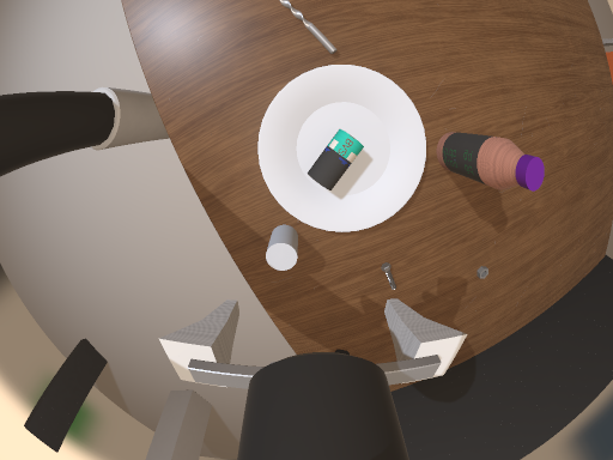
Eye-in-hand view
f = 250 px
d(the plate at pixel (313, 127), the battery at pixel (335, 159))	5.2 centimeters
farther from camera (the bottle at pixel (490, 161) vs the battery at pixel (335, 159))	the battery
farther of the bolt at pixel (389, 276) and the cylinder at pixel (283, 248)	the bolt
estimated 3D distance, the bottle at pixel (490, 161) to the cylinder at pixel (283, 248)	22.9 centimeters
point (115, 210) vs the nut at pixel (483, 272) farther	point (115, 210)
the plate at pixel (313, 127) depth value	26.0 centimeters
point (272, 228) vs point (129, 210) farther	point (129, 210)
